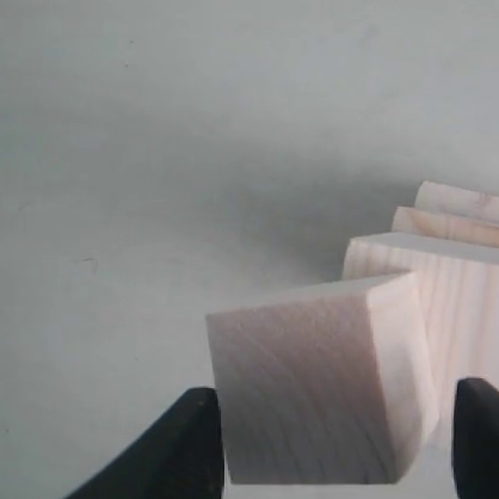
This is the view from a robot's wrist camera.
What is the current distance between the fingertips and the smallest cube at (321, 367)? The smallest cube at (321, 367) is 1.3 cm away.
